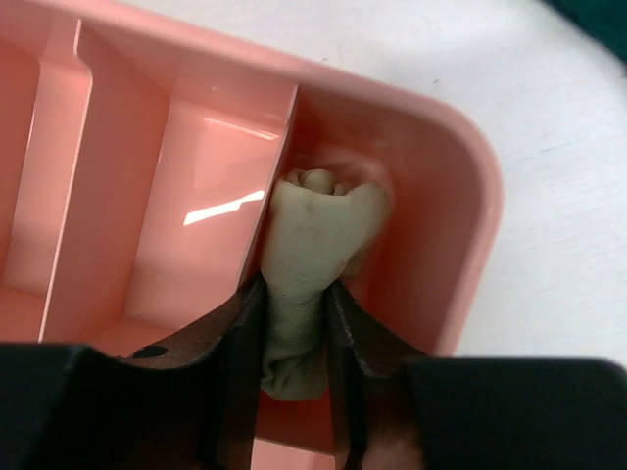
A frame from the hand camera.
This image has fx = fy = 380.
> Along the line the hand is pointing, how far ahead of the fingertips does the pink tray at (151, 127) lie, in cm? Just the number.
5.4
> With respect to the gripper, is the pink tray located on the left or on the right?
left
